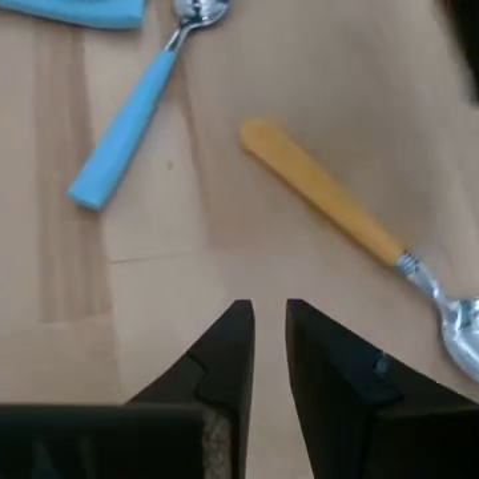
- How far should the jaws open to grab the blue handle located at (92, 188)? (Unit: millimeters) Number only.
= 14
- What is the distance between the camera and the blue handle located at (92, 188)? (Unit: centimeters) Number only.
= 17.6
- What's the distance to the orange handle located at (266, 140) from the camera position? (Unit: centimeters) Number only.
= 20.3
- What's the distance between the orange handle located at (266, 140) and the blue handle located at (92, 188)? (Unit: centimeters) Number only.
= 8.2
